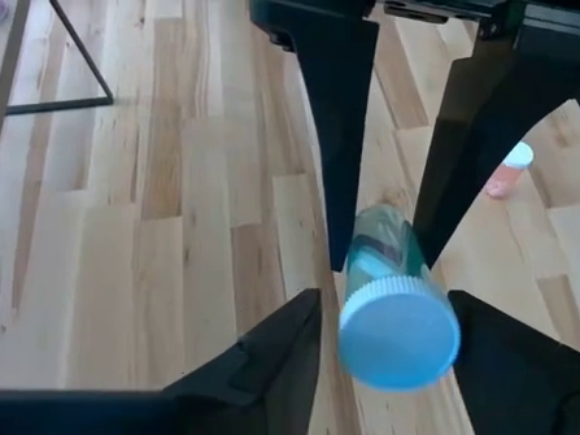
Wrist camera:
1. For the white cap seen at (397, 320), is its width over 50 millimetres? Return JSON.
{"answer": false}
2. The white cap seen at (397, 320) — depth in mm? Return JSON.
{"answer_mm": 87}
